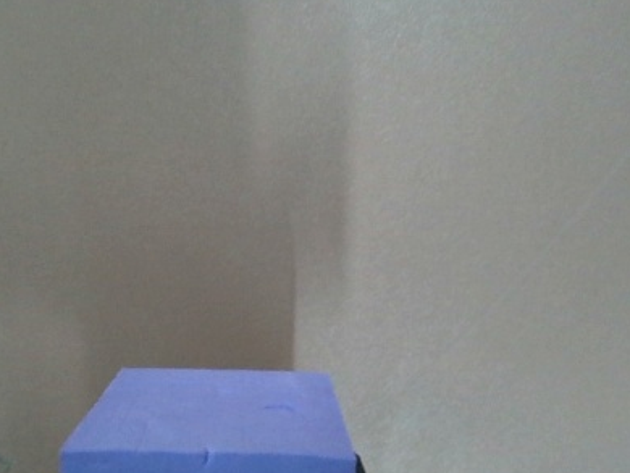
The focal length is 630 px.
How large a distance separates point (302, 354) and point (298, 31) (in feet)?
0.359

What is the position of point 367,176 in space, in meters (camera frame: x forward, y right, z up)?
(0.216, 0.017, 0.020)

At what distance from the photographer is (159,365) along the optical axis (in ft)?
0.707

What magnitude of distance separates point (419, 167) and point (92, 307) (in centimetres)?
12.2

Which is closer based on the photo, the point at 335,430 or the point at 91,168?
the point at 335,430

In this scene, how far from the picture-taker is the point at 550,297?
8.81 inches

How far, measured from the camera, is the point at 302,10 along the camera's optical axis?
210 mm

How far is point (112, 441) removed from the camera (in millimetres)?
122

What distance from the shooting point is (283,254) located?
0.216m

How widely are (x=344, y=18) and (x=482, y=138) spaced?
0.061 m

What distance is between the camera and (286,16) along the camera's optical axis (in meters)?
0.209

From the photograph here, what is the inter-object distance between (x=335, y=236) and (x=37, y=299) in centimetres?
10.6

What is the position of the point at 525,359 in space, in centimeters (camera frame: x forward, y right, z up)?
(22.5, 7.4, -4.3)

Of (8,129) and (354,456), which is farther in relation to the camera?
(8,129)

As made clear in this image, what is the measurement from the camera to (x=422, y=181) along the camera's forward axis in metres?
0.217

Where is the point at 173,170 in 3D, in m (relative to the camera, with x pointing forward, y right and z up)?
(0.210, -0.048, 0.022)

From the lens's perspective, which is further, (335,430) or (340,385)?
(340,385)

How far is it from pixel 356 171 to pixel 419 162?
21mm

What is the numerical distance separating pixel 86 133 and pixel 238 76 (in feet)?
0.179

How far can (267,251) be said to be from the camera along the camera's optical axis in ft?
0.705

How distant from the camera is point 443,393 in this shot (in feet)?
0.735
